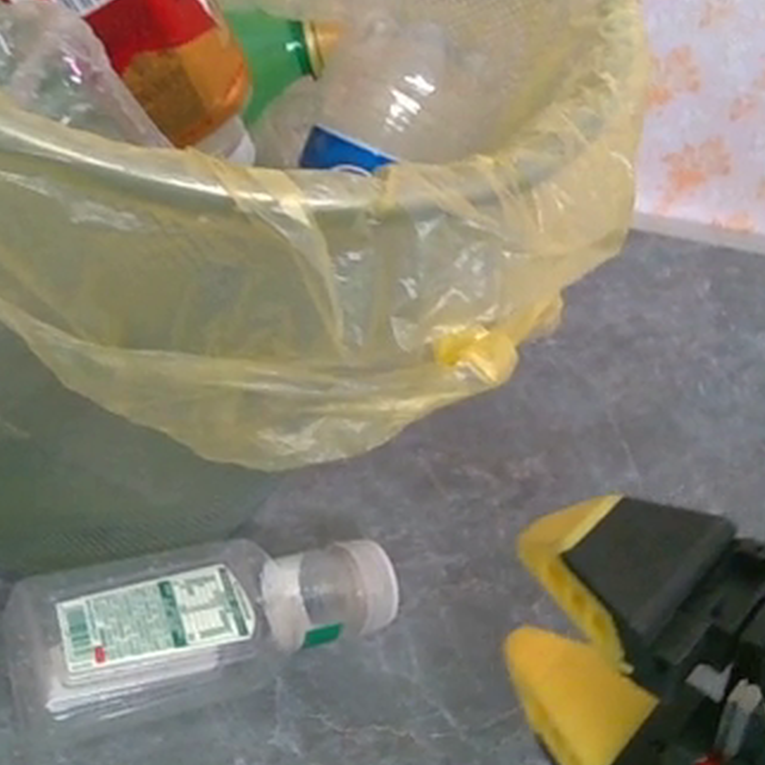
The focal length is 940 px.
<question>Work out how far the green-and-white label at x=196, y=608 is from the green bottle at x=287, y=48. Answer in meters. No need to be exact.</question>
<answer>Estimated: 0.23 m.</answer>
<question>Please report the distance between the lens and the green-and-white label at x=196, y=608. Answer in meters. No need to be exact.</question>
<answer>It's roughly 0.36 m from the lens.</answer>
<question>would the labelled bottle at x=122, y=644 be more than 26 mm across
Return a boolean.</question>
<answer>true</answer>
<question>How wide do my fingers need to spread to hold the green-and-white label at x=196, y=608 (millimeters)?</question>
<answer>About 28 mm across.</answer>
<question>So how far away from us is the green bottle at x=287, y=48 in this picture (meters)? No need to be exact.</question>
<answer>0.39 m.</answer>
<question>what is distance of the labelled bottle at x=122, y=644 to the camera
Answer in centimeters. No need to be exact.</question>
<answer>It's 34 cm away.</answer>
